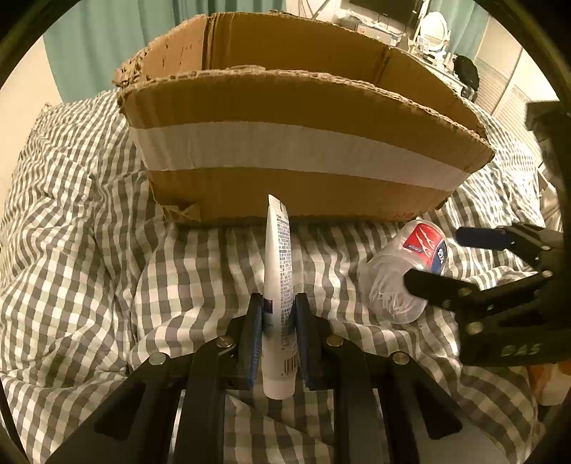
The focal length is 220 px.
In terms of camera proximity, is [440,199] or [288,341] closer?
[288,341]

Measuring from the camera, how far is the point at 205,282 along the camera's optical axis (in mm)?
156

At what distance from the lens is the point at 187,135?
8.3cm

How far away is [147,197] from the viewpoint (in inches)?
7.24

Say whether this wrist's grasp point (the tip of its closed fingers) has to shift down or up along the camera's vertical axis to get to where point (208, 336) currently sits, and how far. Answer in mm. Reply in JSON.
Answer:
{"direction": "down", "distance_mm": 32}

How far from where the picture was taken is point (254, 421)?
0.374ft

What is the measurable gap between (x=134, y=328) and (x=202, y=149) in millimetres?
148

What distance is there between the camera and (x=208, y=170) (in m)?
0.108

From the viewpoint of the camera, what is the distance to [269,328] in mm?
109

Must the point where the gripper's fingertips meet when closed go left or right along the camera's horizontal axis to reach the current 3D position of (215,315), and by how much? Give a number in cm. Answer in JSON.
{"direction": "left", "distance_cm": 4.8}

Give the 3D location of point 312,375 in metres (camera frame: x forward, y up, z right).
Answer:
(0.066, -0.048, 0.010)

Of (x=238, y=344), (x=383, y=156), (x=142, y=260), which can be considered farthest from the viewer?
(x=142, y=260)

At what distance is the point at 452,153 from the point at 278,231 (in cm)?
13.3

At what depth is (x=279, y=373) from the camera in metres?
0.108

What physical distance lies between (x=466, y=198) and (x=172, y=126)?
34.8 centimetres

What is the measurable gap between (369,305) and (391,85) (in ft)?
0.948

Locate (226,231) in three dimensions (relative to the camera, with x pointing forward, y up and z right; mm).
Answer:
(179, 7, -47)

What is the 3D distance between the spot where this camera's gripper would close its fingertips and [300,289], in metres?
0.035

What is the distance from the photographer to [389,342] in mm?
150

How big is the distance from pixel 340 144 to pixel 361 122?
17mm

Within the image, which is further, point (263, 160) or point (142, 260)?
point (142, 260)

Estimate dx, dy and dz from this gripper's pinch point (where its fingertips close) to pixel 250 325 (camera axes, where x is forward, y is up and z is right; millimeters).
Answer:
(-38, -4, -14)

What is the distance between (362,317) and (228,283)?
10.9 centimetres

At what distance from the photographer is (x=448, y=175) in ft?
0.442

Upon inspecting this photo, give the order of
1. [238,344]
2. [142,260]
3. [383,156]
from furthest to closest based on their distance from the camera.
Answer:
[142,260] > [383,156] > [238,344]

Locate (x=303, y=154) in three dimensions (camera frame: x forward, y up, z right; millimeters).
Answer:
(108, 44, 11)
